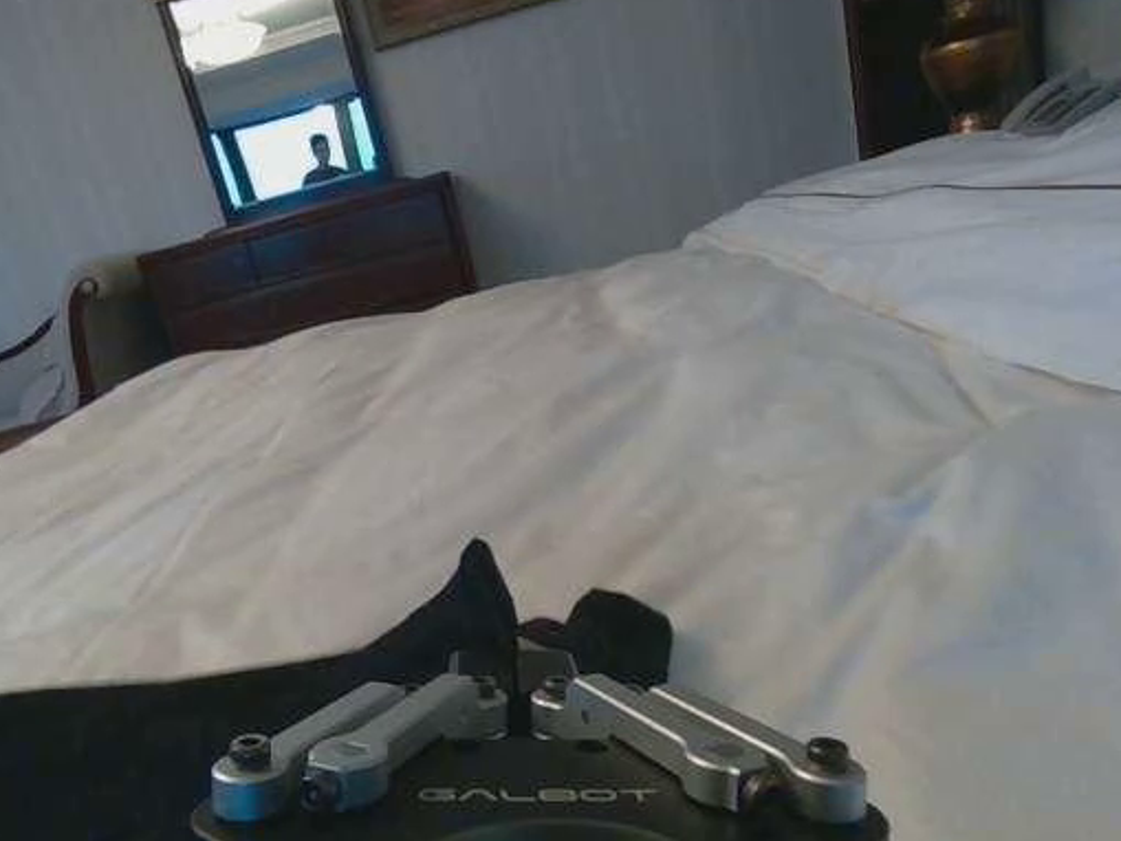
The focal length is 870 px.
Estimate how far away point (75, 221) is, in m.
3.50
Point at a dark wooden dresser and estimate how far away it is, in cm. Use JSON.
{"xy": [379, 249], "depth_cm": 302.7}
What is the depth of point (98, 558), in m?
0.64
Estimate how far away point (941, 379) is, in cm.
59.6
